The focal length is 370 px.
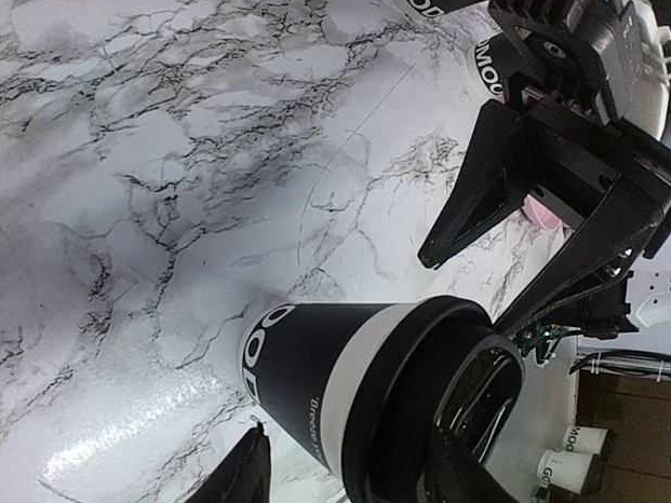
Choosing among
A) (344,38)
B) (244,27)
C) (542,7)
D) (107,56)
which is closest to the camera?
(542,7)

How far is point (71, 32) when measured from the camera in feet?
0.424

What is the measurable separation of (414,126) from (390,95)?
3.5cm

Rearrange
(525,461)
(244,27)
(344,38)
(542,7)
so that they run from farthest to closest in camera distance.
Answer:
(525,461) → (344,38) → (244,27) → (542,7)

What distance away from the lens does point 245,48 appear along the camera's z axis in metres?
0.193

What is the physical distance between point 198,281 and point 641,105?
0.720ft

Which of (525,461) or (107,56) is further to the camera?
(525,461)

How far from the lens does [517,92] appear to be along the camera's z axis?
0.145 metres

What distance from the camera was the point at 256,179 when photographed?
200mm

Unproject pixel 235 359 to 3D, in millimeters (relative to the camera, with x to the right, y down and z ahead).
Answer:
(-56, 60, 190)

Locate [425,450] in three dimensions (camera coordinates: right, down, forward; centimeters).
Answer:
(2.5, 5.7, 9.1)

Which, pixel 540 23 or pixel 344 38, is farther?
pixel 344 38

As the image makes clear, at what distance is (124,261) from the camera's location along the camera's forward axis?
0.509 ft

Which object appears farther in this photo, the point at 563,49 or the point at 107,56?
the point at 107,56

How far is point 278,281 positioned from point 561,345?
584mm

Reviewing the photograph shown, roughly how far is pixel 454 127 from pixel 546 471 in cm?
64.3

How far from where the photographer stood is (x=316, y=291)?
0.225 m

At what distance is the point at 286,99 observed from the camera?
211mm

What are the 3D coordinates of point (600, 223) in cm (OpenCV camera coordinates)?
(9.4, -1.0, 10.6)

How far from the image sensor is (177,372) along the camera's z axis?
17.0 cm

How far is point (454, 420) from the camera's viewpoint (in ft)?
0.336

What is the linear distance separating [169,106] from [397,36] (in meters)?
0.211

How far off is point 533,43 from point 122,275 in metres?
0.186
